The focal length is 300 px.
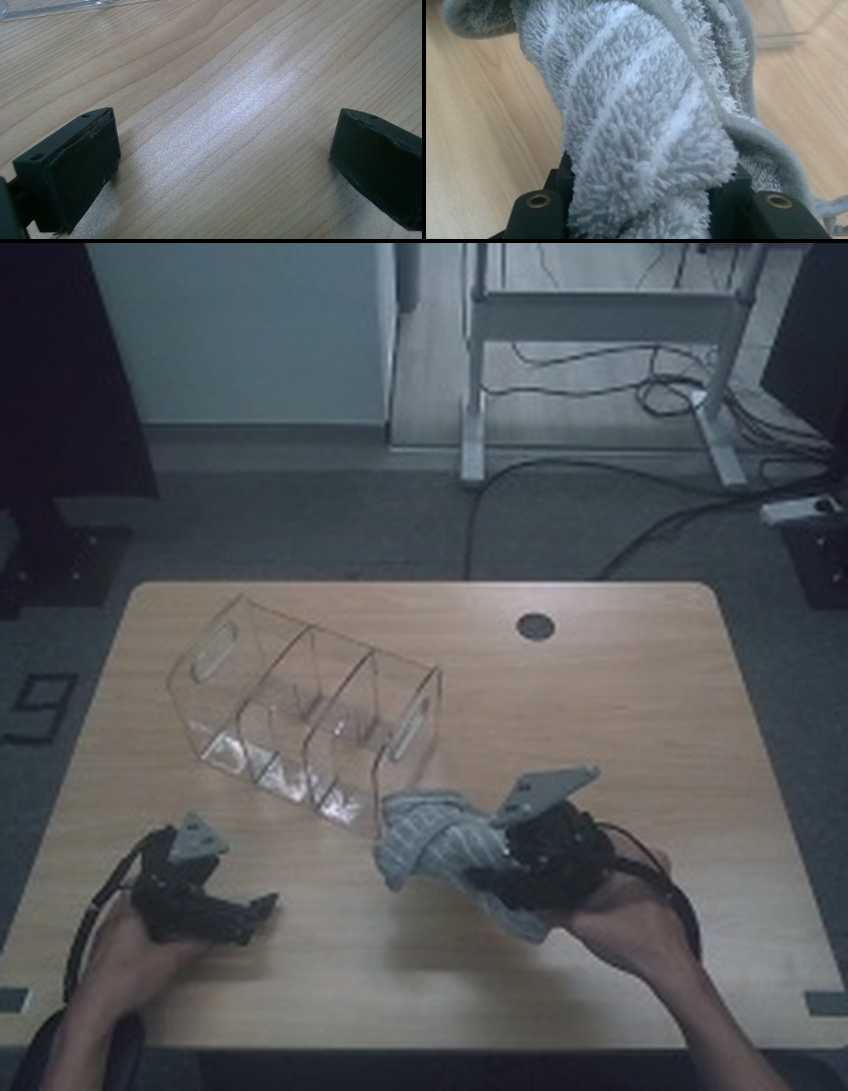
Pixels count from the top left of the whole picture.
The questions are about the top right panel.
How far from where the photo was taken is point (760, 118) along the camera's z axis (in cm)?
24.1

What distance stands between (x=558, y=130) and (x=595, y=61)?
158mm

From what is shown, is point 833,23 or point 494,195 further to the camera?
point 833,23

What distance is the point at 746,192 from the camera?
3.02 inches

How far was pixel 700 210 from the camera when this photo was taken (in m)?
0.07

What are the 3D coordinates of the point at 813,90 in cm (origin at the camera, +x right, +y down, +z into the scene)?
(14.4, -2.3, 25.4)

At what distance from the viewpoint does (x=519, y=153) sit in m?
0.21

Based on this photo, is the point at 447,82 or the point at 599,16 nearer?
the point at 599,16

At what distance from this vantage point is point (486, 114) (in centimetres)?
22.8

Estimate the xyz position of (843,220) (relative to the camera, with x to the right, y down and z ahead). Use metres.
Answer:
(0.138, 0.068, 0.205)

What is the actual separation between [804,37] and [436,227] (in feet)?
1.09

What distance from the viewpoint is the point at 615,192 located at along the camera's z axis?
0.220 feet

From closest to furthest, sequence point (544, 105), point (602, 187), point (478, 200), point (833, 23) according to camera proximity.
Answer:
point (602, 187) < point (478, 200) < point (544, 105) < point (833, 23)

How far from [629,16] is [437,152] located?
204mm

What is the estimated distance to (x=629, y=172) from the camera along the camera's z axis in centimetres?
6.7

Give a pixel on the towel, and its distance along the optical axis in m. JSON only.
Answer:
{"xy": [639, 135], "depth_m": 0.070}

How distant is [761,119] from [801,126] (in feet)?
0.10

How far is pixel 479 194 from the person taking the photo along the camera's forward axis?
0.20 metres
